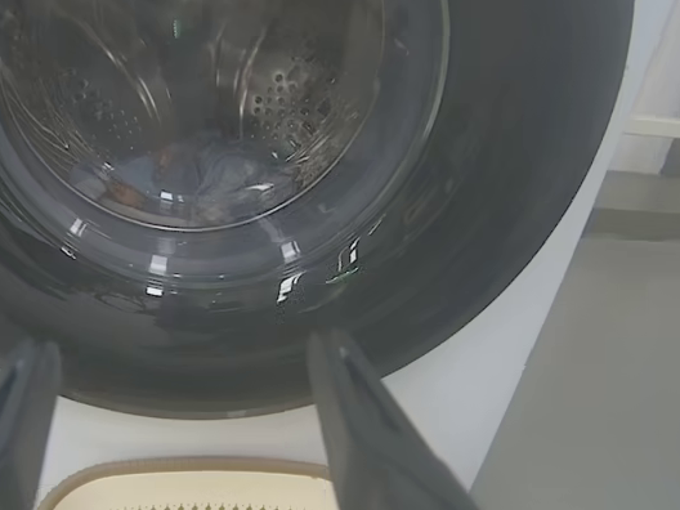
Operator: How far apart, point to point, are the clothes at x=202, y=174 and the surface at x=240, y=5? I need it in millimeters. Leave out the unit.
Robot: 116
Operator: From where this photo was taken, how far away is the clothes at x=202, y=174? I need it in millimeters. Leave out the unit.
Robot: 434
Operator: From the camera, how far is the surface at x=515, y=399? I need it in millimeters. Leave out the unit.
Robot: 886
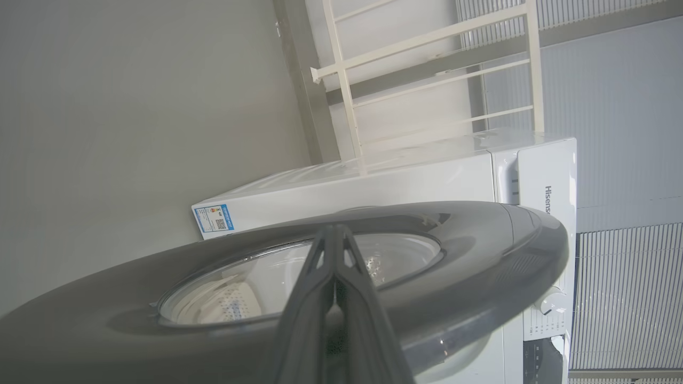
Operator: How far apart, point to point, are the surface at x=302, y=27 and the white metal rack at x=427, y=70? I need it in millimeters. Leave out the unit.
Robot: 526
Operator: From where this photo was taken, how far away is the surface at x=412, y=91? I need it in millimeters. Leave out the unit.
Robot: 1070
Operator: From the camera, how far is the white metal rack at x=427, y=70? I need it in millimeters. Leave out the unit.
Robot: 1025
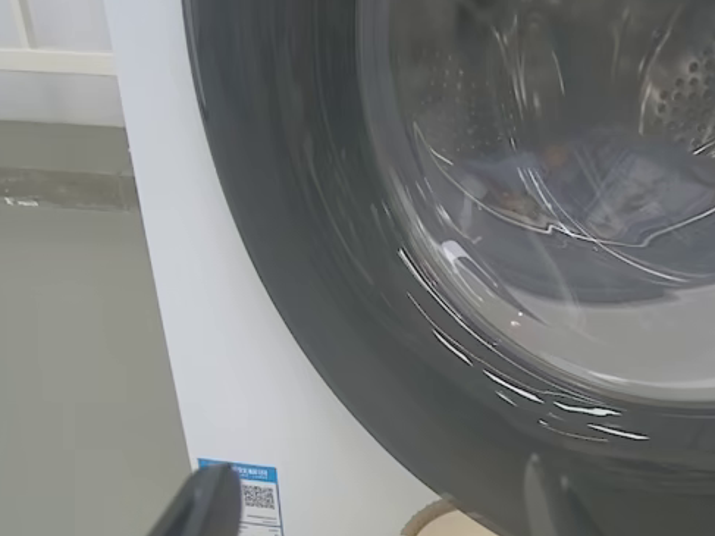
Operator: How far apart, point to point, are the surface at x=394, y=78 and the surface at x=250, y=3? I need it in millimeters. Leave out the unit.
Robot: 90
Operator: From where this photo was taken, how far away is the surface at x=250, y=3? I need it in millimeters. Leave out the unit.
Robot: 365
Operator: From the camera, how far is the surface at x=91, y=185? I need it in millimeters. Leave out the unit.
Robot: 1111
